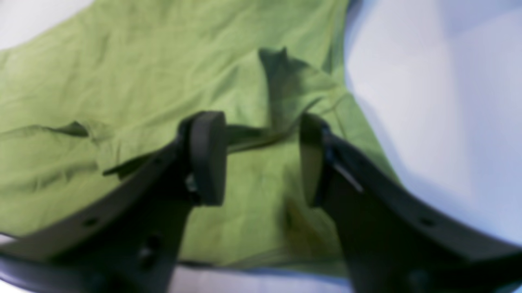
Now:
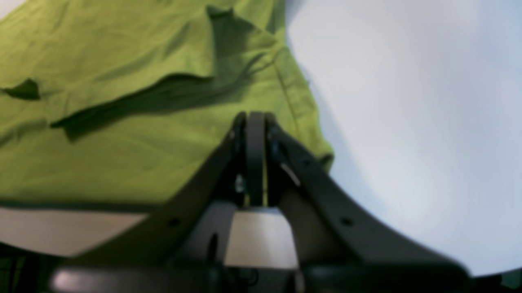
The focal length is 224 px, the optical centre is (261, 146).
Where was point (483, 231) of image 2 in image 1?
out of view
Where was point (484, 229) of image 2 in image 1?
out of view
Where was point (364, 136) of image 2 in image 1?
out of view
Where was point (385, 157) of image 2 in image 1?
out of view
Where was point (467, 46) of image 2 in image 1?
out of view
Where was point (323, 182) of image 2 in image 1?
on the gripper
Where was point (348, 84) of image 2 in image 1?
out of view
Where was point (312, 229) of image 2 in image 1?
on the gripper
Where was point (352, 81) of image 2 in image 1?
out of view
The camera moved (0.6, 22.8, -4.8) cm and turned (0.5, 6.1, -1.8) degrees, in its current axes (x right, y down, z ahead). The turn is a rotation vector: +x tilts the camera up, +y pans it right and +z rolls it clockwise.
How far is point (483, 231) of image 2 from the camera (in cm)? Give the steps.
Same point in image 1: out of view, so can't triangulate
Estimated depth ≈ 15.2 cm
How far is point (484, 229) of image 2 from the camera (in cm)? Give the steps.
Same point in image 1: out of view, so can't triangulate
Estimated depth ≈ 15.2 cm
